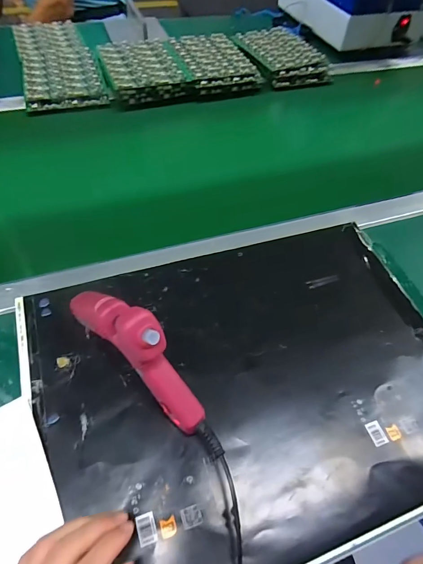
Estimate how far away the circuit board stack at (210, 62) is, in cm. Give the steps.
Opposite edges: (169, 41), (262, 85)
Real size ≈ 22.6 cm
Size in pixels = √((262 - 169)² + (85 - 41)²) = 103 px
Focal length ≈ 360 px
Distance = focal length · real size / size in pixels = 360 · 22.6 / 103 = 79.0 cm
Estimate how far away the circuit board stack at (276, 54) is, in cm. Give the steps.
Opposite edges: (233, 37), (331, 80)
Real size ≈ 24.8 cm
Size in pixels = √((331 - 233)² + (80 - 37)²) = 107 px
Distance = focal length · real size / size in pixels = 360 · 24.8 / 107 = 83.4 cm
